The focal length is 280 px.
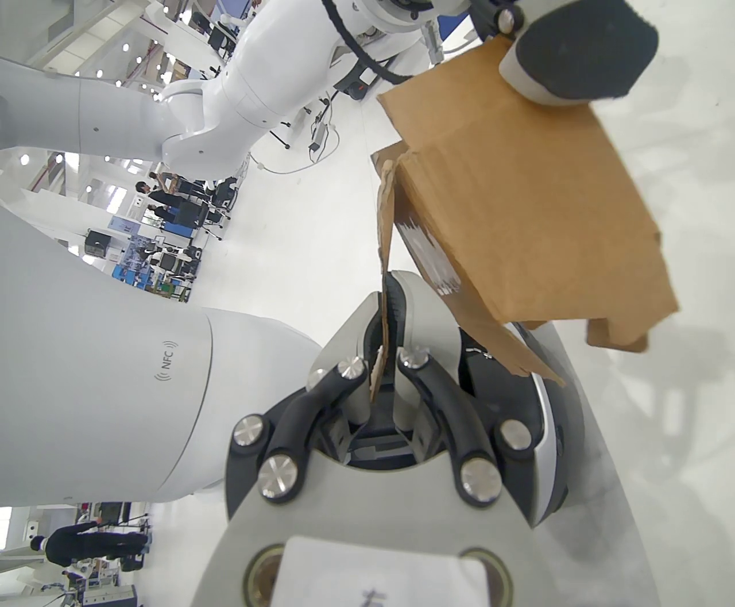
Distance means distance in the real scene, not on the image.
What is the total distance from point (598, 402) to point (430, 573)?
0.238 m

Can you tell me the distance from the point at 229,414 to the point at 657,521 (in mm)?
352

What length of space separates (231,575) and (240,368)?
0.270m

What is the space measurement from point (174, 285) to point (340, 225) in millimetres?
3775

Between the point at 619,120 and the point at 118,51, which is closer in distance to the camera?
the point at 619,120

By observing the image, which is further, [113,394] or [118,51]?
[118,51]

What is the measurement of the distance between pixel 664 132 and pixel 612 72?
0.219 metres

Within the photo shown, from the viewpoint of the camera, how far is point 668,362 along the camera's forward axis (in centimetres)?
18.9

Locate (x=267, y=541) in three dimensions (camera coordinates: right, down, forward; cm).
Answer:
(-2.2, 4.9, 4.9)

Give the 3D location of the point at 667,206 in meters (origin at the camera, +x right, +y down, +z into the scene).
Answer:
(0.231, -0.066, 0.212)

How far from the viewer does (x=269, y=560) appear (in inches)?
1.87

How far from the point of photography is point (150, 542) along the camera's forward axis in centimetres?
282.6

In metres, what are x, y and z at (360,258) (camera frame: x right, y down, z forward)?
(-0.093, -0.172, 1.559)

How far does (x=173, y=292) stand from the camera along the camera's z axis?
4.110 meters

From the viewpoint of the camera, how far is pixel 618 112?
0.255 m

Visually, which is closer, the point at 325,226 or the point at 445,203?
the point at 445,203

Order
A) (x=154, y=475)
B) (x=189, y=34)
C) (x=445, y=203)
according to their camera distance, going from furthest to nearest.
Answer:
(x=189, y=34) → (x=154, y=475) → (x=445, y=203)

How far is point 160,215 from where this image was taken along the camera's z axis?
3.976m

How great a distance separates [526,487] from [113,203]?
6.440m

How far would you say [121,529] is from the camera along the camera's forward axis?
294.3 centimetres

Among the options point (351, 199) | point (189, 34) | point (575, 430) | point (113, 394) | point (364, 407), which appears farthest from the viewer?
point (189, 34)

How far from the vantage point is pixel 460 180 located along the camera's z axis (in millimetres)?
112

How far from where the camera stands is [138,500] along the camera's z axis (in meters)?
0.235
